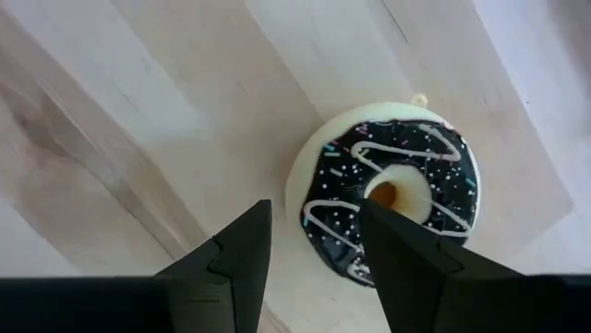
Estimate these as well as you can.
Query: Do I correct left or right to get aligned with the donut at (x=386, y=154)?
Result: right
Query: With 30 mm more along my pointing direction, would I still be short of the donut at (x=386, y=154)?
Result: no
